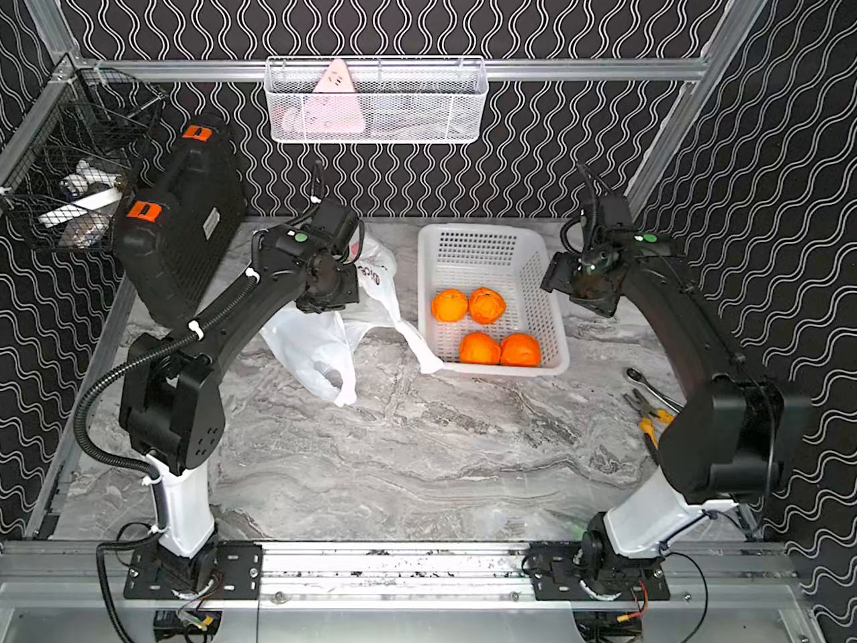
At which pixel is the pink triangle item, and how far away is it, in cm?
(334, 107), 88.0 cm
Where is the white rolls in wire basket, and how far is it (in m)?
(92, 194), 0.764 m
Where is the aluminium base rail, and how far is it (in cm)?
(291, 574), 77.0 cm
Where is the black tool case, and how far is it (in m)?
(173, 241), 0.898 m
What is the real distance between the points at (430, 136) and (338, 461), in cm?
60.6
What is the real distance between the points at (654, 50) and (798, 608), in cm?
93.6
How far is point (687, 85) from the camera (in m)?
0.981
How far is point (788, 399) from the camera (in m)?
0.451
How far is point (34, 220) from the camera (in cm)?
75.3
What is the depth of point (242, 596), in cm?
73.6
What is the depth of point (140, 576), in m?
0.751
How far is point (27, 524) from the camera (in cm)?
84.4
